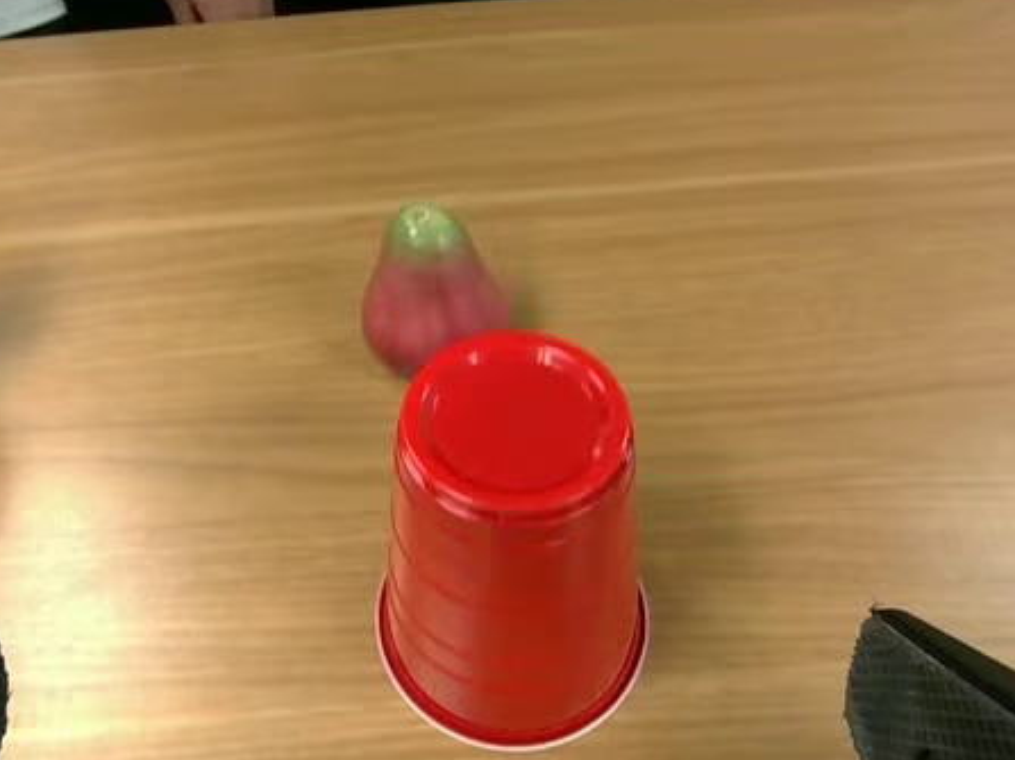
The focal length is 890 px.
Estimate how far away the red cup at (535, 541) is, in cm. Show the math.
True size ≈ 6.9 cm
Edge pixels: (391, 541), (634, 541)
Apparent size = 634 - 391 = 243 px
Distance = focal length × true size / apparent size = 890 × 6.9 / 243 = 25.3 cm
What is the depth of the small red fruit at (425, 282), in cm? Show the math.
True size ≈ 5.4 cm
Edge pixels: (365, 312), (477, 257)
Apparent size = √((477 - 365)² + (312 - 257)²) = 125 px
Distance = focal length × true size / apparent size = 890 × 5.4 / 125 = 38.4 cm
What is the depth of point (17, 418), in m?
0.40
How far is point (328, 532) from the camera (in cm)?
34.6
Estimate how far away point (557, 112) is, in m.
0.54
